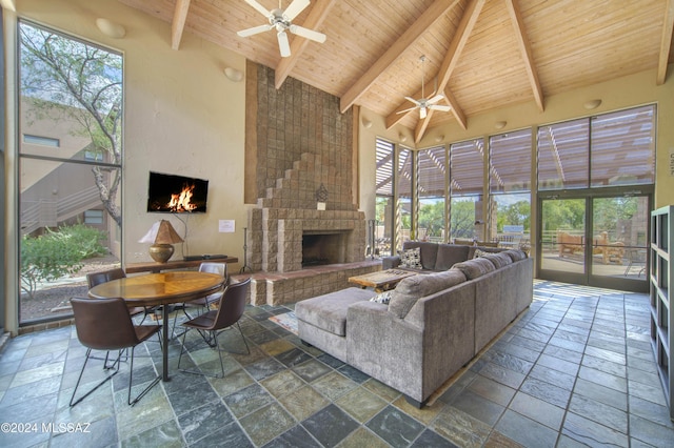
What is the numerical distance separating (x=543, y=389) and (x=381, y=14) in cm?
580

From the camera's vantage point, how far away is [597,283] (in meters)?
5.71

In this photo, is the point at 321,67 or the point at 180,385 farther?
the point at 321,67

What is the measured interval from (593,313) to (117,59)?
25.6 feet

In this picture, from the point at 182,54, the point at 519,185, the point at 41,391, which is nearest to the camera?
the point at 41,391

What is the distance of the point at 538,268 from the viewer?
6.48 metres

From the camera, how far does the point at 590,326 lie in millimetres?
3570

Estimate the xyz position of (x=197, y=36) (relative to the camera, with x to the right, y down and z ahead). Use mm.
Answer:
(-2283, -3075, 4457)

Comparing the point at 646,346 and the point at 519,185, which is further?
the point at 519,185

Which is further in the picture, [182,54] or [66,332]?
[182,54]

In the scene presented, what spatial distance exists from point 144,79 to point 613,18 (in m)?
7.62

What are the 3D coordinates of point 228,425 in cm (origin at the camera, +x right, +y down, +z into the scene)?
(-71, 132, 179)

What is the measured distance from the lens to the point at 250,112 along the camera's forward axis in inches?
200

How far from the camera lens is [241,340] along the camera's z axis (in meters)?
3.04

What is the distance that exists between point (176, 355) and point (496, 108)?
8301 millimetres

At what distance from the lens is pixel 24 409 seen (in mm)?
1930

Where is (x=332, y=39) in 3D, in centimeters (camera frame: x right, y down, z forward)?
(-9, -346, 510)

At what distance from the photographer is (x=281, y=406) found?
1976 millimetres

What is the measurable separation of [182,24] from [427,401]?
17.8ft

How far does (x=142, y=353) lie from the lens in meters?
2.75

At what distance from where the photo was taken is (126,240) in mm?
3844

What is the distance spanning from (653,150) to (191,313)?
8.63 m

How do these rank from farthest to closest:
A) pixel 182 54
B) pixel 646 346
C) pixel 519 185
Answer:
pixel 519 185
pixel 182 54
pixel 646 346
